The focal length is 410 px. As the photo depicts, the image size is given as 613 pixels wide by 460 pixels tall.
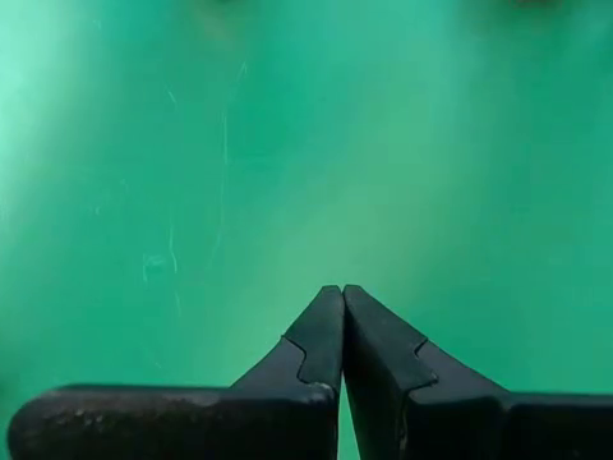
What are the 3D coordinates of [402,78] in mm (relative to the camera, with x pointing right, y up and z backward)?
(63, 100, -276)

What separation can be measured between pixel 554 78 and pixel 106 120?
31.7 cm

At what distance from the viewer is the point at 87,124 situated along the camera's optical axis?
32.7 cm

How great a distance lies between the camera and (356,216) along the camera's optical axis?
0.857ft

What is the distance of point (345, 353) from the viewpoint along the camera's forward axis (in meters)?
0.089

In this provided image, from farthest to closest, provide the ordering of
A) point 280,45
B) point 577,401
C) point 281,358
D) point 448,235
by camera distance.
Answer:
point 280,45
point 448,235
point 281,358
point 577,401

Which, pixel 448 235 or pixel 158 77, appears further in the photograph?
pixel 158 77

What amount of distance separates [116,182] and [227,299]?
130 millimetres

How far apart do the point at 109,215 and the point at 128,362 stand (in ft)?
0.354

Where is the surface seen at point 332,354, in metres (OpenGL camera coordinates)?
(0.004, -0.021, -0.069)

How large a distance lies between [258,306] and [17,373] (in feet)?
0.623

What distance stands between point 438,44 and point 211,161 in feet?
0.566

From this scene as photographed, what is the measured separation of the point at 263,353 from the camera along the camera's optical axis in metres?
0.254

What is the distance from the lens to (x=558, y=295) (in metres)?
0.229

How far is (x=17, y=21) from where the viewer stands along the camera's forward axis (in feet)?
1.235

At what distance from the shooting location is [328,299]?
95 mm

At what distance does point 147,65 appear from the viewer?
327 millimetres

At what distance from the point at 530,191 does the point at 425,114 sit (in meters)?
0.078

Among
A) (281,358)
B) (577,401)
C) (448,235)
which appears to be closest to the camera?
(577,401)

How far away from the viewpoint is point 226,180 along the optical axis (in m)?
0.287

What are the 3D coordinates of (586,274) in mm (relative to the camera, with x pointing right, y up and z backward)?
(152, -24, -228)

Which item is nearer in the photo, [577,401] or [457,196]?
[577,401]
